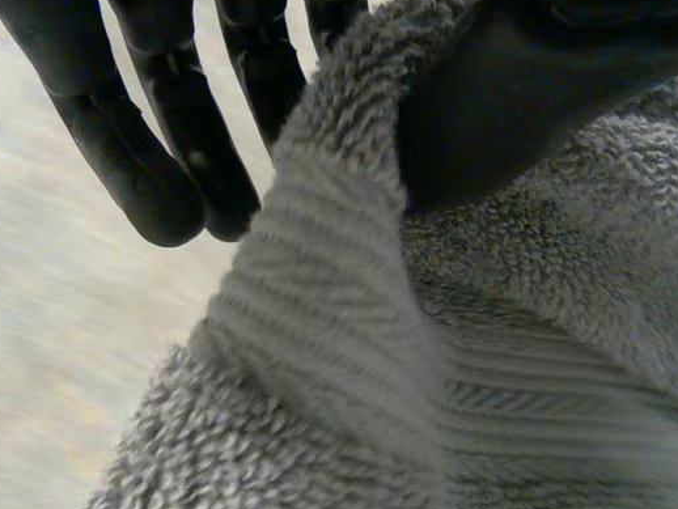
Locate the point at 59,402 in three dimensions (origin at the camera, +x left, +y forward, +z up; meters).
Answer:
(0.297, 0.532, -0.157)

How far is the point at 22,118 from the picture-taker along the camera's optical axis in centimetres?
52.1

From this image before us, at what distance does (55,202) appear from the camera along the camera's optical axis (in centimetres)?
53.2

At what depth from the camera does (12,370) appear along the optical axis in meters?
0.516

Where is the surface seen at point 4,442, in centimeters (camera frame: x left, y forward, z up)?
(34.4, 51.2, -19.4)

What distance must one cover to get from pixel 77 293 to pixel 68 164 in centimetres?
14.0

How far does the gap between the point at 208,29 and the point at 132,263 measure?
289 mm

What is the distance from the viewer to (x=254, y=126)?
612 mm

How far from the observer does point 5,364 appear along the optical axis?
0.513 m

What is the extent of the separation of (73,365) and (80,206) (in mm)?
172

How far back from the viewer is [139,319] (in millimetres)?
564

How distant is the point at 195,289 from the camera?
0.588 m

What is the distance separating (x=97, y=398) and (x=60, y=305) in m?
0.108

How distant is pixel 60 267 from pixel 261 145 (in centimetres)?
26.2

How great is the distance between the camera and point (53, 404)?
20.86 inches

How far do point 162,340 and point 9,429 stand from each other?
0.571 feet

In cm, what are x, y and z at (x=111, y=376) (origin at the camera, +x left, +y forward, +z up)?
(24.9, 55.3, -13.4)

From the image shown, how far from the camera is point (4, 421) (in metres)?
0.512
